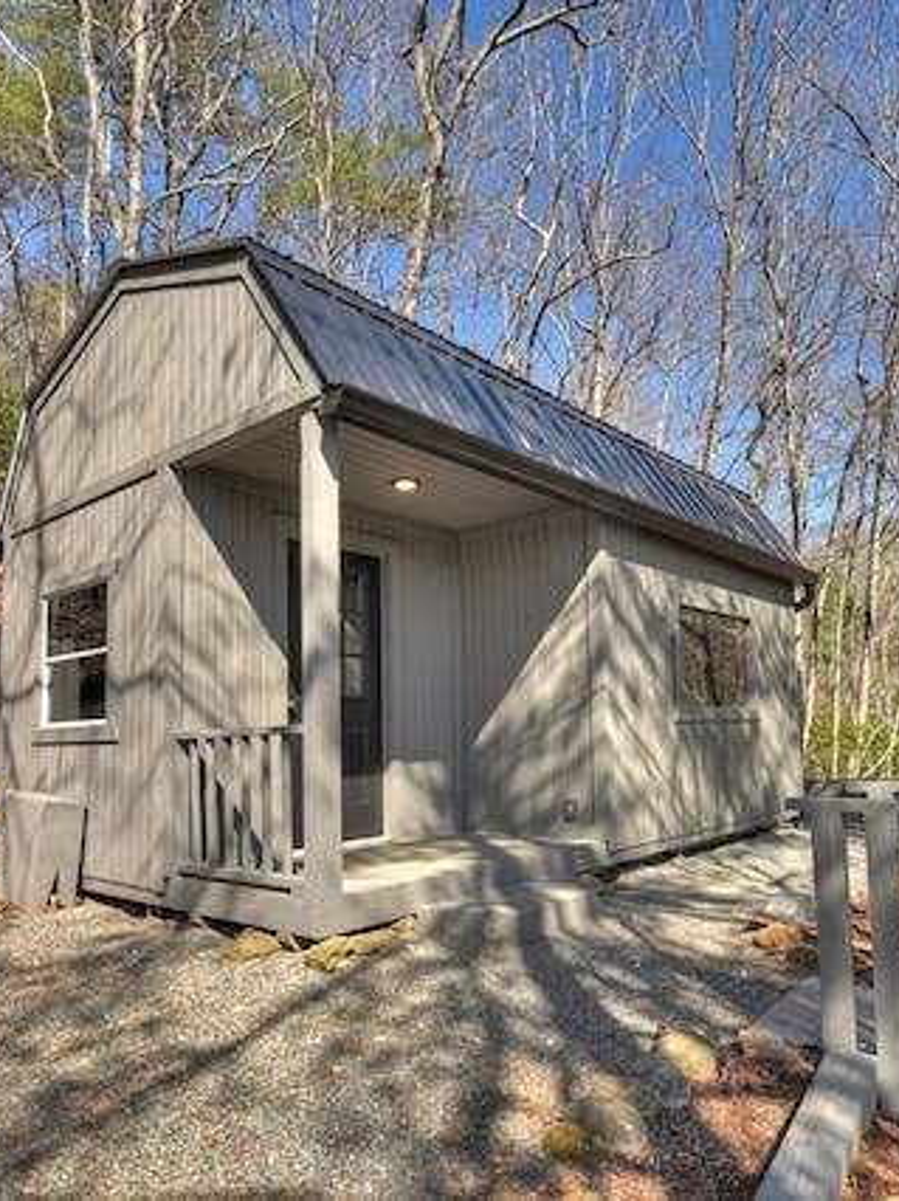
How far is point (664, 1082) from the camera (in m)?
2.803
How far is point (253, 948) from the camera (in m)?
4.184
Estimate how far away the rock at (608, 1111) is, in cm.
258.6
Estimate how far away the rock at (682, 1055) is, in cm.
298.9
